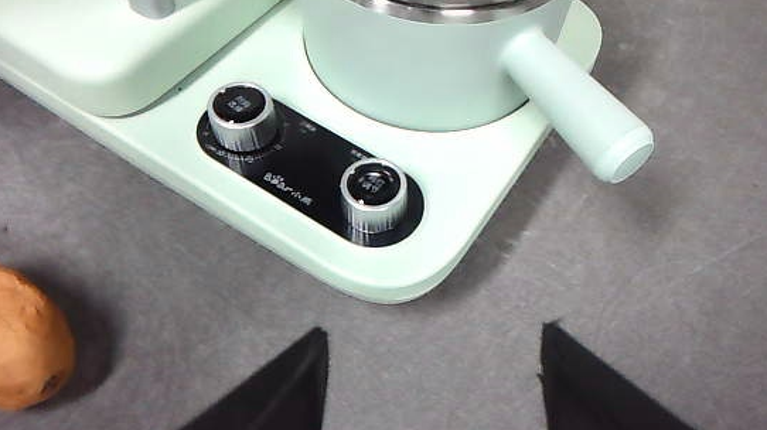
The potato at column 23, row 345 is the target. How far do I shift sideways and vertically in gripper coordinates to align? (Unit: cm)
You'd move 18.5 centimetres left and 9.6 centimetres down.
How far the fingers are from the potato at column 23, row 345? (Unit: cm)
About 25.2 centimetres straight-line.
